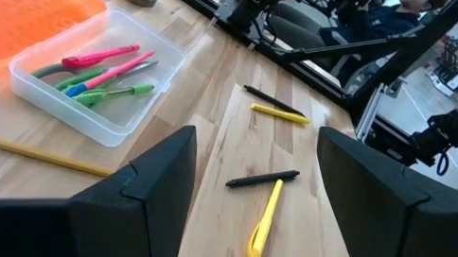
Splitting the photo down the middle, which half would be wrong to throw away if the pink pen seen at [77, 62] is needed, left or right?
left

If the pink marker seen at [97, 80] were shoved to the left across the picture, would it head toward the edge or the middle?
the edge

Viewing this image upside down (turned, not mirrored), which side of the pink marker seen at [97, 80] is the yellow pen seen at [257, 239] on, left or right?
left

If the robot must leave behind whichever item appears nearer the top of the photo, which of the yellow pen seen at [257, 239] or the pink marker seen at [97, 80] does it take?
the yellow pen

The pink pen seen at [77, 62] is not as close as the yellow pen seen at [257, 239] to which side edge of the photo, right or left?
right

